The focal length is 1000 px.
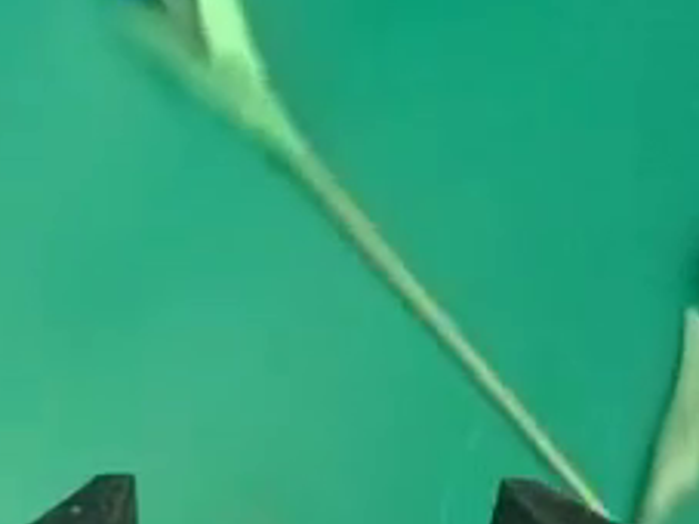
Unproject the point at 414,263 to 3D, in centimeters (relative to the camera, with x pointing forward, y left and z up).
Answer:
(39.7, -2.3, -0.1)

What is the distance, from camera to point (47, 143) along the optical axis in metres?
0.37

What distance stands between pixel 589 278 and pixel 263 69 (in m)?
0.16

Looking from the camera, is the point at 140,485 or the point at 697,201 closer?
the point at 140,485

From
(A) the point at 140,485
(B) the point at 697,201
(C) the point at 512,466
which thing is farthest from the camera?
(B) the point at 697,201

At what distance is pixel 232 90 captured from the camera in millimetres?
402

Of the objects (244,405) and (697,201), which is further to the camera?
(697,201)

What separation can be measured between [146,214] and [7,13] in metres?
0.10

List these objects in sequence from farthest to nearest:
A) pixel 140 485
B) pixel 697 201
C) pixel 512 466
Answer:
pixel 697 201 > pixel 512 466 > pixel 140 485

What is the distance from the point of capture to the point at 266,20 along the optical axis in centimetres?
43.6

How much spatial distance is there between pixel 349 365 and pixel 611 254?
13.5 centimetres

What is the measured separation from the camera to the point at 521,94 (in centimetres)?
46.6

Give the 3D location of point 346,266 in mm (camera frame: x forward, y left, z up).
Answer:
(386, 3, -2)

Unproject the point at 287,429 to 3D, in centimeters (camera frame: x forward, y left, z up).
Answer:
(34.3, 2.2, -5.8)

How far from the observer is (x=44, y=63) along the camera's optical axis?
0.38 m

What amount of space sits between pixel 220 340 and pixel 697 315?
20.5 cm

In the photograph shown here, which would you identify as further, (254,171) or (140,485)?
(254,171)

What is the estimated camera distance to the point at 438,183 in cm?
42.3

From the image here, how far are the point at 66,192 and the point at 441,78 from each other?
179mm

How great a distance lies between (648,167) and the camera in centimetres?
46.9

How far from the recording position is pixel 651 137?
48.0cm

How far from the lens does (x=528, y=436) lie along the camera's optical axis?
14.79 inches

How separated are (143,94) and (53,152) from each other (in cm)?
4.7
